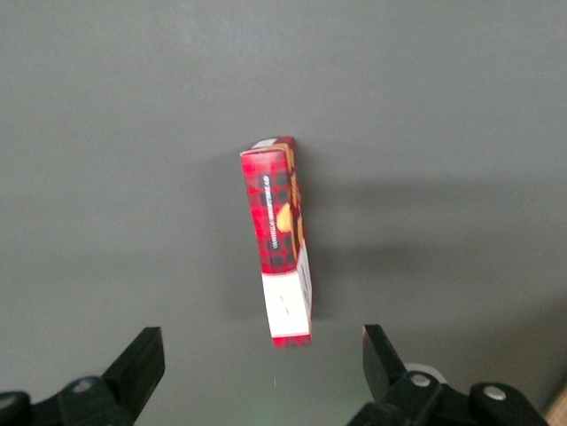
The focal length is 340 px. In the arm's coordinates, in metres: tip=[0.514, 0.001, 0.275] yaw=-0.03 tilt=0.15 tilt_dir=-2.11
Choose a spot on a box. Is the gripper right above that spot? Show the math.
Box: at (282, 239)
Spot straight below the gripper: (284, 223)
Error right in the image ~ -0.003 m
Error up in the image ~ -0.015 m
Image right, in the arm's axes = (cos(yaw), sin(yaw)) = (cos(-0.03), sin(-0.03)) = (1.000, -0.030)
Image up, in the arm's axes = (-sin(yaw), cos(yaw)) = (0.030, 1.000)
Move = error right * image right + error up * image up = -0.003 * (1.000, -0.030) + (-0.015) * (0.030, 1.000) = (-0.003, -0.015) m
Target = tip + move = (0.514, 0.001) + (-0.003, -0.015) = (0.511, -0.014) m
Length of the move = sqrt((-0.003)**2 + (-0.015)**2) = 0.015 m
Lined up (within 0.02 m)? 0.015 < 0.02, so yes
